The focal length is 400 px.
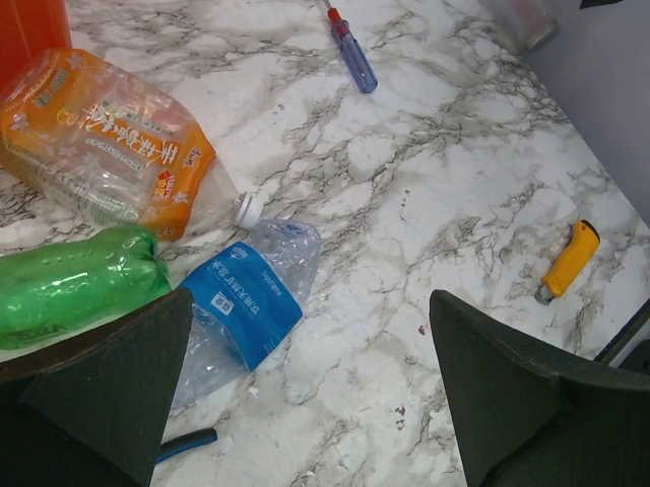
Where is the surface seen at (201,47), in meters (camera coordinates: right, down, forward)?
(-0.135, -0.215, 0.421)

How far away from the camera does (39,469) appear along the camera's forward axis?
0.072 meters

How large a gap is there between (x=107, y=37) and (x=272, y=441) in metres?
0.404

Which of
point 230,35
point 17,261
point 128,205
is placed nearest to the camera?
point 17,261

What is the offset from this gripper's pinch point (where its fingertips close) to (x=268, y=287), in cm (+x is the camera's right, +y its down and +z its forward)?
(-4.0, 1.2, 16.3)

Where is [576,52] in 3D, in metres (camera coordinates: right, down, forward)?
(0.387, -0.306, 0.614)

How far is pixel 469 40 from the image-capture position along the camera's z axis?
0.608 metres

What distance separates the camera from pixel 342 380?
1.129ft

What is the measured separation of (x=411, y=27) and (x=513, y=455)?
1.995 feet

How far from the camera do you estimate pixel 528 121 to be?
585 mm

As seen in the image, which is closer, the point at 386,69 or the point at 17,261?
the point at 17,261

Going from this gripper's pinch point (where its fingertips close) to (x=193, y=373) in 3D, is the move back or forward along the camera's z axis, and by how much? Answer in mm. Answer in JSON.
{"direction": "forward", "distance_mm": 136}

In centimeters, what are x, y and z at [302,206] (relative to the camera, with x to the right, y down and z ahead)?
(-2.6, -4.1, 39.3)

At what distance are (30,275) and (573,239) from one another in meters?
0.558

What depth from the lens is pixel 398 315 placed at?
38.7 centimetres

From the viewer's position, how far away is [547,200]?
0.533 m

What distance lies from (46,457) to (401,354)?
329mm

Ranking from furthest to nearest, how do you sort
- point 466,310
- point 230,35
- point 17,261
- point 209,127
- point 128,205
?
point 230,35 → point 209,127 → point 128,205 → point 17,261 → point 466,310

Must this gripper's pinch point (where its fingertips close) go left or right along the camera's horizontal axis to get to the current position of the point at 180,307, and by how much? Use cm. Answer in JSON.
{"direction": "left", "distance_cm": 4.4}

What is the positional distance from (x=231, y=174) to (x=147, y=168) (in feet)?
0.278

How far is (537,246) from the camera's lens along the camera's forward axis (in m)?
0.493

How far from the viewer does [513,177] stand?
525mm

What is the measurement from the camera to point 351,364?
1.154 ft

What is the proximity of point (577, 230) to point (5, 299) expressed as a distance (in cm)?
58.4

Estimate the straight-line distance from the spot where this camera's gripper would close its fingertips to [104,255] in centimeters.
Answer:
17.0

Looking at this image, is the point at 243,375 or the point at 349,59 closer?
the point at 243,375

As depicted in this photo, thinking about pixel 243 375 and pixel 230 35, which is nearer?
pixel 243 375
